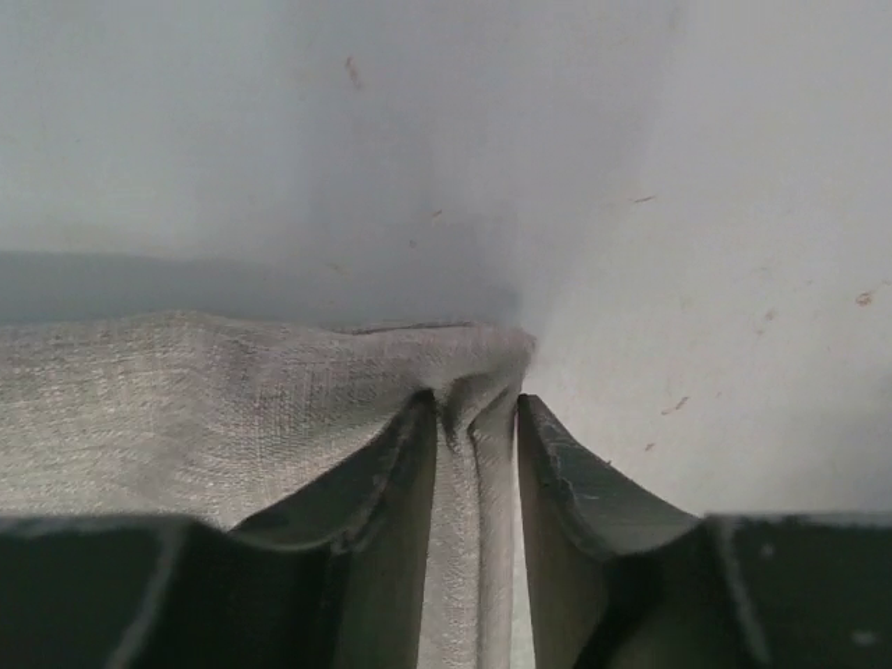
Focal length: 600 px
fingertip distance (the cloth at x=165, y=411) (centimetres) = 7.0
